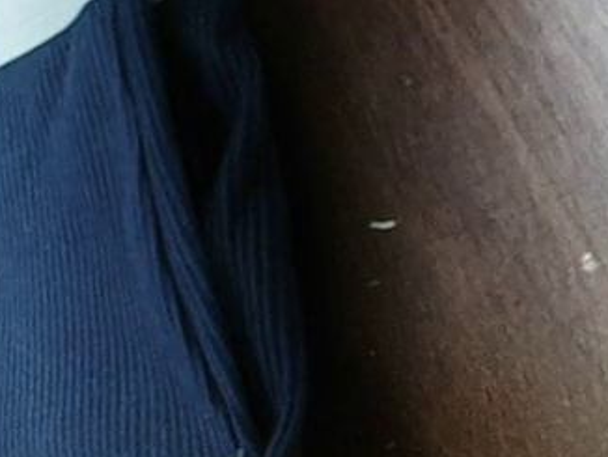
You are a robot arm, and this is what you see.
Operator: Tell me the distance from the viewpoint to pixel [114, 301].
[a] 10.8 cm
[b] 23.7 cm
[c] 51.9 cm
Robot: a
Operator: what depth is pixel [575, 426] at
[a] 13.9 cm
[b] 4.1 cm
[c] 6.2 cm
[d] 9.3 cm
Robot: d
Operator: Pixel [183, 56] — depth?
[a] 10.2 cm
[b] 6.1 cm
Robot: a
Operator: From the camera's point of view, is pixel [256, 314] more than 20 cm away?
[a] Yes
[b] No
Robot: b
